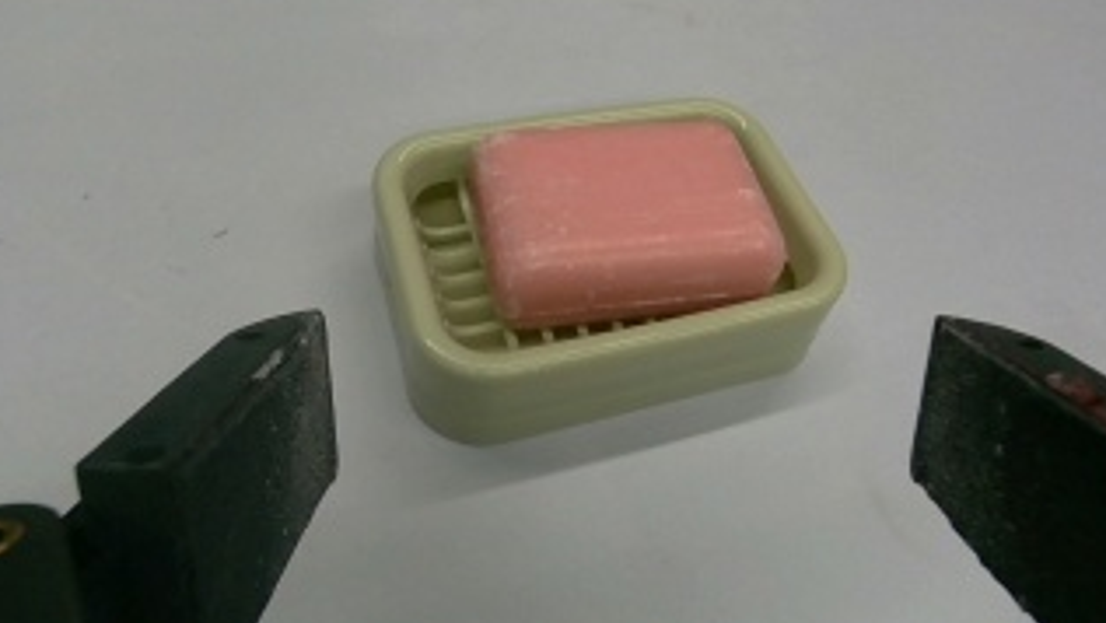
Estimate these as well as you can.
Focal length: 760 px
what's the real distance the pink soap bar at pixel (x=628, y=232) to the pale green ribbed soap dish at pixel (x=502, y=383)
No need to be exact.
about 5 centimetres
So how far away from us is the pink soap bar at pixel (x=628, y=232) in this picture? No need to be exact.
about 19 centimetres
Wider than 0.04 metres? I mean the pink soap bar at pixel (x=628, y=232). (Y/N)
Y
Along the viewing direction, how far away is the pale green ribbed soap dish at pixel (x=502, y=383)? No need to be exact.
about 18 centimetres
